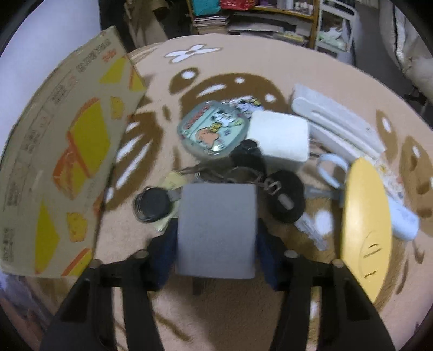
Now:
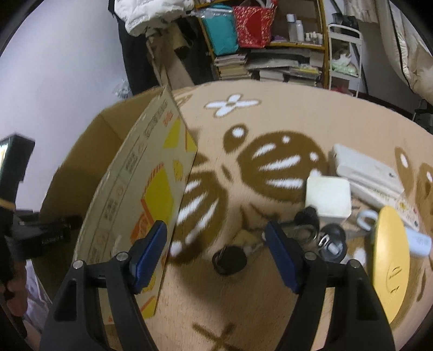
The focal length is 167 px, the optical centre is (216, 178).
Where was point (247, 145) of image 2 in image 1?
[194, 86]
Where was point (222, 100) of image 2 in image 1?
[183, 50]
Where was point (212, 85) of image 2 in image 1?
[179, 39]
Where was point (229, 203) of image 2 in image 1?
[163, 142]
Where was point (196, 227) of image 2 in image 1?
[128, 169]
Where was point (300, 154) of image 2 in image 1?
[254, 94]
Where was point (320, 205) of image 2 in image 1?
[266, 143]
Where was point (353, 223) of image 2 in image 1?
[315, 177]
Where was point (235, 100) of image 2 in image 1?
[196, 49]
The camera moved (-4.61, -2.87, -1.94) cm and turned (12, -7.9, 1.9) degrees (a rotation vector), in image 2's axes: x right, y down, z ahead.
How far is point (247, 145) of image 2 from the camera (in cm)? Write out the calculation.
Match in image 1: (194, 86)
Lens distortion: too large to triangulate
Estimated depth ≈ 22.6 cm
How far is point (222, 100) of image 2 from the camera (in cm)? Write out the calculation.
Match in image 1: (183, 50)
Lens distortion: too large to triangulate
Estimated depth ≈ 32.6 cm
